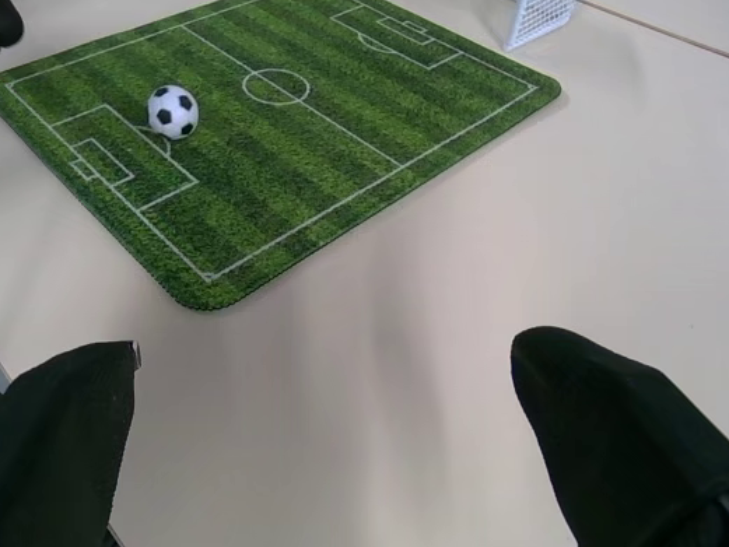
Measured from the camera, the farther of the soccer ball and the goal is the goal.
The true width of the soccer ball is 0.9 inches.
